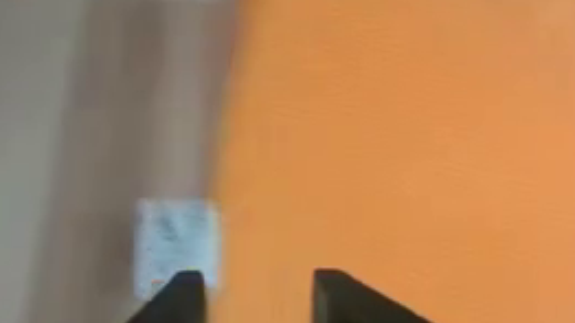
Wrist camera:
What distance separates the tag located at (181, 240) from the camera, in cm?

It's about 18.2 centimetres away.

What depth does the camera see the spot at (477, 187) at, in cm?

The depth is 21.0 centimetres.

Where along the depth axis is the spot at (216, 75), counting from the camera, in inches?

I'd say 7.9 inches.

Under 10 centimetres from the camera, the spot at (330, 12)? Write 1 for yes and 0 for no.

0

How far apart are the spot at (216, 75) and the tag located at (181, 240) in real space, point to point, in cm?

4.8 centimetres or so.

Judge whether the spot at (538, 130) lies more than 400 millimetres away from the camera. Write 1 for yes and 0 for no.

0

